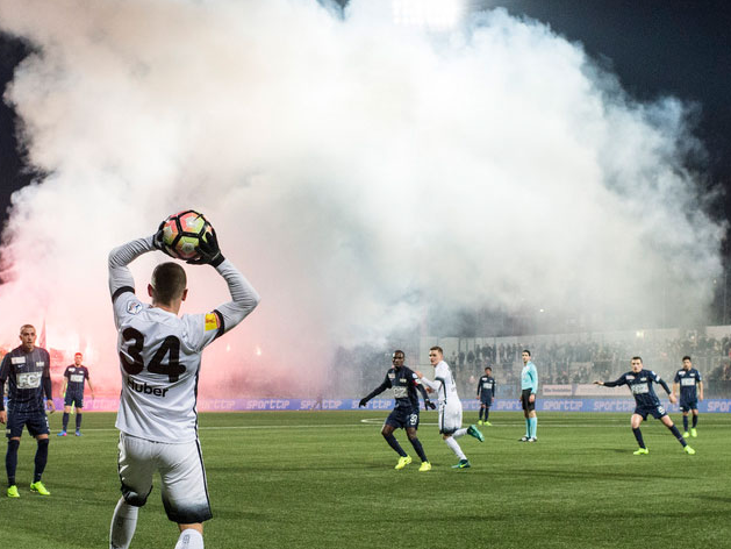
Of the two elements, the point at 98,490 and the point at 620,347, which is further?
the point at 620,347

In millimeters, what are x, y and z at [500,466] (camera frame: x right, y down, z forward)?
(2394, 3433, 17040)

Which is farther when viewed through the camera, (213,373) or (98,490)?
(213,373)

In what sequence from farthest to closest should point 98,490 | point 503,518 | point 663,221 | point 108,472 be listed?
point 663,221, point 108,472, point 98,490, point 503,518

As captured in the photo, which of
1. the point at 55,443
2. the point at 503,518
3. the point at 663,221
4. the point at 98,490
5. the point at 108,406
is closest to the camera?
the point at 503,518

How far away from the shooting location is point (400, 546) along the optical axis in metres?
8.64

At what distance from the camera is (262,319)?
67307 millimetres

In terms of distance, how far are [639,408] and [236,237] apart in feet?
157

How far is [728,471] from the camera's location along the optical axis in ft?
52.4

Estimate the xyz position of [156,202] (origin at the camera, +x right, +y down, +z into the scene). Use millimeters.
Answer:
(-14751, -5039, 66298)

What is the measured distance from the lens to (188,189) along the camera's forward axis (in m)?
67.5

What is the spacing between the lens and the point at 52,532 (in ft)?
30.3

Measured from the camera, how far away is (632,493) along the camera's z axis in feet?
41.9

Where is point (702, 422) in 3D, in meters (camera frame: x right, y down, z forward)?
(12.10, 5.34, 34.87)

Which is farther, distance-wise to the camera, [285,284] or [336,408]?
[285,284]

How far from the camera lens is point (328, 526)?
9835 millimetres

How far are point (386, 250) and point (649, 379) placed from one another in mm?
45652

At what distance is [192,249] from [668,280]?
6489 centimetres

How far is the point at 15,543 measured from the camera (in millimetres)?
8484

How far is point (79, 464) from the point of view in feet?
56.6

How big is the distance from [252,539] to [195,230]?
14.9 ft

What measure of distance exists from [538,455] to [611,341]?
3546 cm

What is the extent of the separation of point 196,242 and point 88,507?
6887 millimetres
